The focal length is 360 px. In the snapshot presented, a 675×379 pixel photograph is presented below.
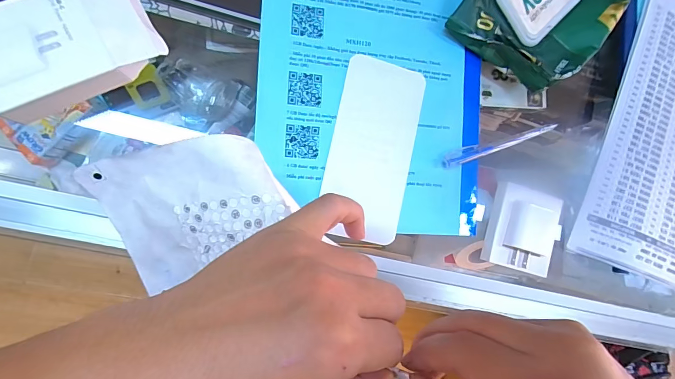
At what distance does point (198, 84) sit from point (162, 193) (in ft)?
1.257

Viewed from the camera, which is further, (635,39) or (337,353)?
(635,39)

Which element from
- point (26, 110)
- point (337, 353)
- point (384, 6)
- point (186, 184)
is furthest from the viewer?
point (384, 6)

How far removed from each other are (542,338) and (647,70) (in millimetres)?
355

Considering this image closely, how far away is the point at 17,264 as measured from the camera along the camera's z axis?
116.0 centimetres

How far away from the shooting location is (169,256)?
0.838 ft

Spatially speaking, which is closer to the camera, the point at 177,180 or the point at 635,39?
the point at 177,180

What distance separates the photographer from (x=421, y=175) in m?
0.329

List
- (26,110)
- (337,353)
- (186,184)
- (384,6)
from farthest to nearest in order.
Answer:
(384,6) > (26,110) > (186,184) > (337,353)

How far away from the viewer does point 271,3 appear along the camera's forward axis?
30.8 centimetres

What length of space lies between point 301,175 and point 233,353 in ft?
0.581

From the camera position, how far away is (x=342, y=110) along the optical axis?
1.044 ft

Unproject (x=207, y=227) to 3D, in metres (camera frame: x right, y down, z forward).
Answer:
(-0.081, 0.024, 0.228)

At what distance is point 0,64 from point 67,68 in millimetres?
39

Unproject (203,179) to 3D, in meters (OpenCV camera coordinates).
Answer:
(-0.081, -0.006, 0.223)

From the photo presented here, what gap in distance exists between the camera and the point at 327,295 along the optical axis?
6.26 inches

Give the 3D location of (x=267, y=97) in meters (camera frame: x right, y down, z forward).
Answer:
(-0.058, -0.077, 0.305)

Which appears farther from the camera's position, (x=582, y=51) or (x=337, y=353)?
(x=582, y=51)

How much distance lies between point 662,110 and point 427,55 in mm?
255

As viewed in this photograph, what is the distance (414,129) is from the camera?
0.329m

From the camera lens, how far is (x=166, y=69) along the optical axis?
0.524 metres

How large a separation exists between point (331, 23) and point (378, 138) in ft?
0.356

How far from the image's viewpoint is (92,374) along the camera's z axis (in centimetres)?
15.3
